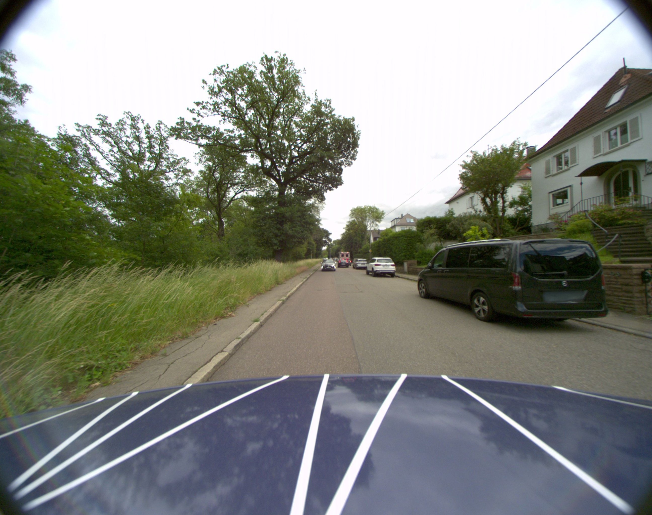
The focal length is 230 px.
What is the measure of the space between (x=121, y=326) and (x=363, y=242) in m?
59.9

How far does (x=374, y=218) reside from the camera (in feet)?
186

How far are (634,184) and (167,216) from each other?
1073 inches

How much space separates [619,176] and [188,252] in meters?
25.9

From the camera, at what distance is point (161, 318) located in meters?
4.62

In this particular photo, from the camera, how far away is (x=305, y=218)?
25036mm

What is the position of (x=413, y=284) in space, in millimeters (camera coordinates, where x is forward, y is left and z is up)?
(13701, -5135, -1475)

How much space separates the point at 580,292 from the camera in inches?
166

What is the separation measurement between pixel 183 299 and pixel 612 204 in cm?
2034

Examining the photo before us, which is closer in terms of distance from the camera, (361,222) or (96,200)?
(96,200)

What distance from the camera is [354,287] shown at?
12909 millimetres

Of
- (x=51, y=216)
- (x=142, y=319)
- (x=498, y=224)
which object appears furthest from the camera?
(x=498, y=224)

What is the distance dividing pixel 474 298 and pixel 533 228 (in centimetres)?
1894

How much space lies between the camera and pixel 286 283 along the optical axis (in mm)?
14544

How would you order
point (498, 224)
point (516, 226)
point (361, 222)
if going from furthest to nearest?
point (361, 222) → point (516, 226) → point (498, 224)

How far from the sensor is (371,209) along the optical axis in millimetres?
57818

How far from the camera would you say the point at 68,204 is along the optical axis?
5.57 m

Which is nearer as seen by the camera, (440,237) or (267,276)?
(267,276)

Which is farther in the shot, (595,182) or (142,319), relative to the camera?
(595,182)

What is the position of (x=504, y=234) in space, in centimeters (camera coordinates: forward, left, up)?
(2058, -1598, 228)

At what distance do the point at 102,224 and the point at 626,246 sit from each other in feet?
66.9

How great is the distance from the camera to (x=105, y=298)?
12.7ft

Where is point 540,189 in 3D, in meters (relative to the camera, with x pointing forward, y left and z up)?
(18.58, -17.35, 5.72)
